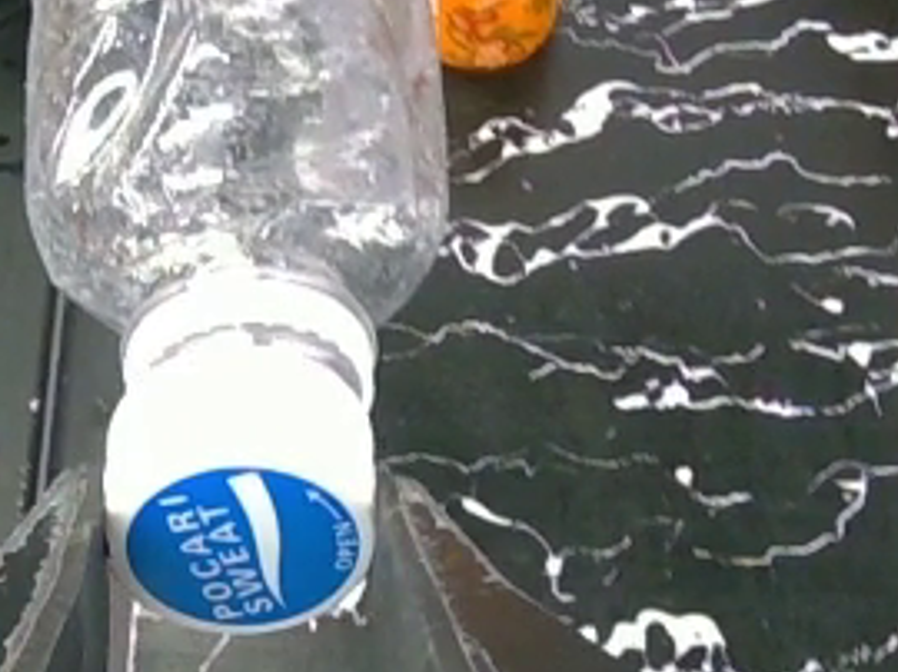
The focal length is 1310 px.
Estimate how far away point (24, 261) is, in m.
0.528
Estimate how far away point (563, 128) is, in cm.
53.2
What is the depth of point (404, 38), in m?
0.184
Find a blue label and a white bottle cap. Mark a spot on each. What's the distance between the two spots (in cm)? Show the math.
Blue label: pixel (254, 550), depth ≈ 13.6 cm
White bottle cap: pixel (237, 467), depth ≈ 13.1 cm
Difference across the image ≈ 0.9 cm
Depth difference = 13.6 - 13.1 = 0.5 cm
Distance = √(difference across the image² + depth difference²) = √(0.9² + 0.5²) = 1.0 cm
